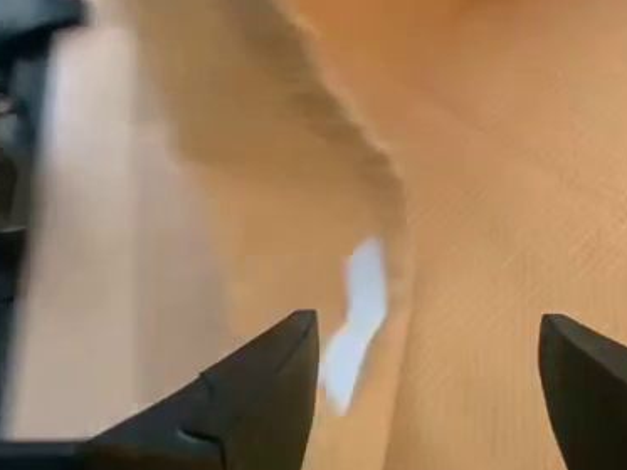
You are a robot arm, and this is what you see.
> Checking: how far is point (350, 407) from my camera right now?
16.3 cm, roughly.
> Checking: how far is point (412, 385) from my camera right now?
16.2 cm, roughly.
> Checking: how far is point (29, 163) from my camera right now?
25.4 cm, roughly.
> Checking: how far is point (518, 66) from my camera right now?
22.9 cm, roughly.
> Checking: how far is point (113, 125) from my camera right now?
27.4 cm, roughly.
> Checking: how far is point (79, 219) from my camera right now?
24.1 cm, roughly.
